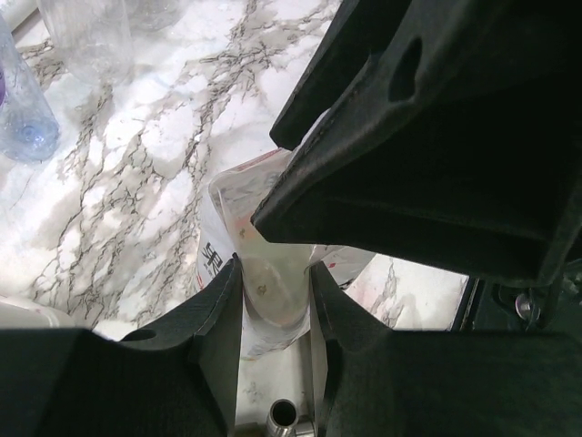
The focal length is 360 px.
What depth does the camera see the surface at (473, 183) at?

0.079 metres

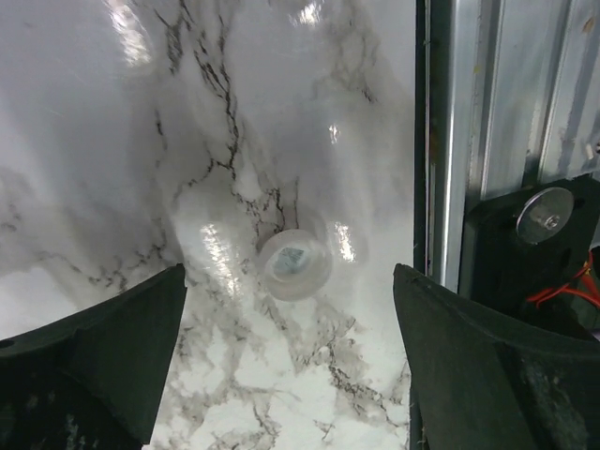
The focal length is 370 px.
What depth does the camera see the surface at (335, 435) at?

0.247 metres

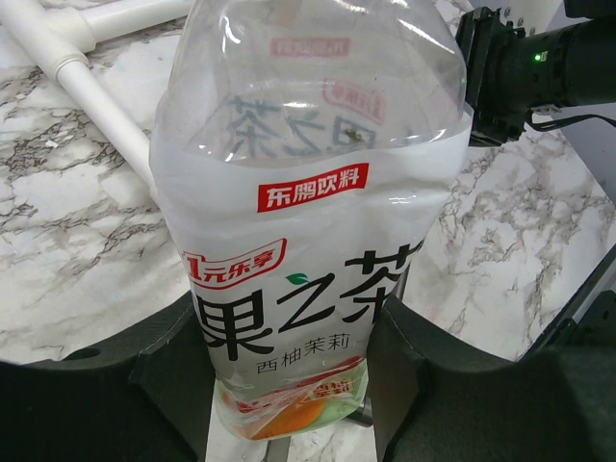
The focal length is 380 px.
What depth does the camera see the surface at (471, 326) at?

0.399 metres

